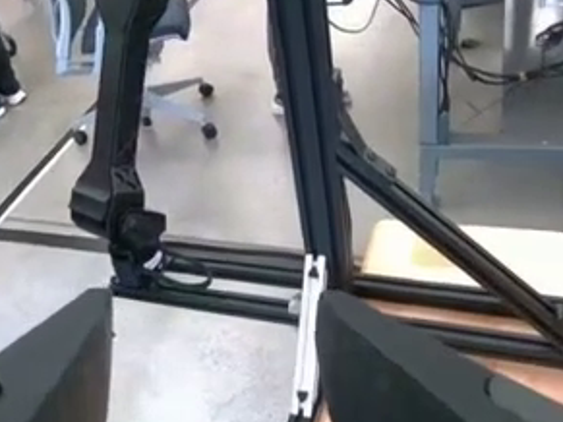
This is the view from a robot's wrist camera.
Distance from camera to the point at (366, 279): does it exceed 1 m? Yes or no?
No.
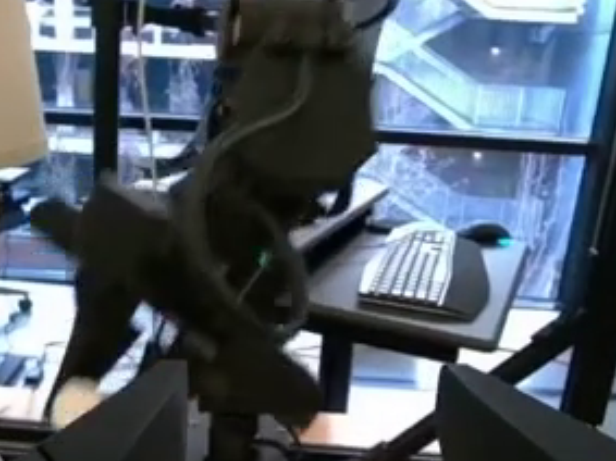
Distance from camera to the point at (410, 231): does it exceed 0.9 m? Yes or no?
Yes.
